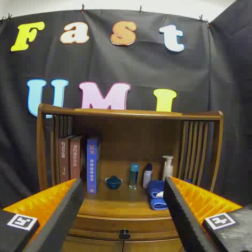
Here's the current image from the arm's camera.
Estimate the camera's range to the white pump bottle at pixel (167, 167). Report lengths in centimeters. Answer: Roughly 75.1 centimeters
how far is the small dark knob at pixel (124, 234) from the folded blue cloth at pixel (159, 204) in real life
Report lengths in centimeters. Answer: Roughly 17.0 centimeters
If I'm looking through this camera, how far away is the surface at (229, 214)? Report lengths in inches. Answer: Roughly 2.7 inches
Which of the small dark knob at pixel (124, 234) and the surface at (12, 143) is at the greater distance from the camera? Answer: The surface at (12, 143)
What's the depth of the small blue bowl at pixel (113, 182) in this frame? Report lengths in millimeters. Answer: Roughly 727 millimeters
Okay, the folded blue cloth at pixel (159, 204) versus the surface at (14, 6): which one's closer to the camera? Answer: The folded blue cloth at pixel (159, 204)
